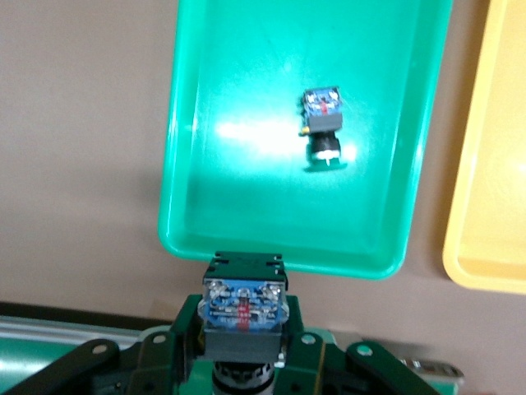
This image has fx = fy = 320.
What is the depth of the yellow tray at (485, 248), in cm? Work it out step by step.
True size ≈ 25.3 cm
Opposite edges: (484, 34), (484, 289)
Size in the image = 289 - 34 = 255 px
Distance from the camera = focal length · true size / size in the image = 320 · 25.3 / 255 = 31.7 cm
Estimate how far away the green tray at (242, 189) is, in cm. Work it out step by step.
True size ≈ 24.9 cm
Opposite edges: (169, 117), (425, 140)
Size in the image = √((425 - 169)² + (140 - 117)²) = 257 px
Distance from the camera = focal length · true size / size in the image = 320 · 24.9 / 257 = 31.0 cm
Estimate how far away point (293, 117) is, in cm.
32.8
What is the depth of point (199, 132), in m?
0.328
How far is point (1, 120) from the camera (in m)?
0.321
